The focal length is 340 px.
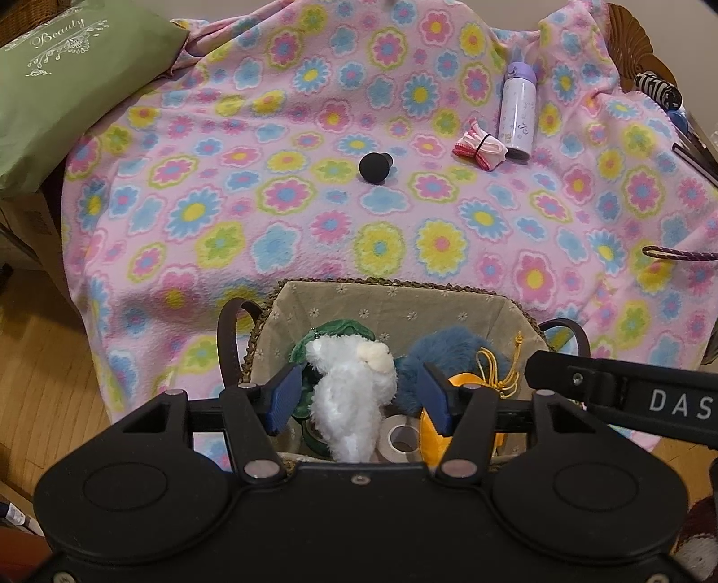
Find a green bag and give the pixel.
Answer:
(67, 85)

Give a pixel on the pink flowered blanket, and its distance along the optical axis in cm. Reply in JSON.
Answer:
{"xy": [314, 215], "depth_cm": 34.0}

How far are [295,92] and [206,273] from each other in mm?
364

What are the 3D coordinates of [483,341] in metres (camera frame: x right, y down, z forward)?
(0.106, 0.043, 0.278)

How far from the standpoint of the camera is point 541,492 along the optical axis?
1.89 inches

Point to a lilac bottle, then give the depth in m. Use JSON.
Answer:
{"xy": [518, 110], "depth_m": 0.472}

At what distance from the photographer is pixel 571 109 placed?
0.44 metres

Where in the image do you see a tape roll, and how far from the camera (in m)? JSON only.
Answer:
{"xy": [402, 437], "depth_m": 0.215}

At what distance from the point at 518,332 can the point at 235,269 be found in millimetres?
272

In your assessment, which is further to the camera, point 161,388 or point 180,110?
point 180,110

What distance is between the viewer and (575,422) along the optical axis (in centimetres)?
7.4

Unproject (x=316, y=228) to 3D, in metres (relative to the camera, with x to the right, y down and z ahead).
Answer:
(-0.046, -0.063, 0.328)

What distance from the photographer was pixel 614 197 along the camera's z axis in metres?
0.36

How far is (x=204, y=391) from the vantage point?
0.887ft

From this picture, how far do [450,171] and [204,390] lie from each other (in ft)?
1.39

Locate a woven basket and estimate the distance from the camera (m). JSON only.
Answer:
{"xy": [386, 285], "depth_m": 0.307}

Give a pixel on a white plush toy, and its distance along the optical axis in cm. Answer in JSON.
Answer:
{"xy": [350, 404], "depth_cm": 18.4}

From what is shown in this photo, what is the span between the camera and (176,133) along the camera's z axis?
0.42 metres

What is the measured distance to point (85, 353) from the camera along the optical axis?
768 millimetres

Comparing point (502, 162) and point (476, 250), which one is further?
point (502, 162)

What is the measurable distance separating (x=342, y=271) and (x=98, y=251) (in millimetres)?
291

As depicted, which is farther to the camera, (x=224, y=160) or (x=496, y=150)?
(x=496, y=150)

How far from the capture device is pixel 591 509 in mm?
40
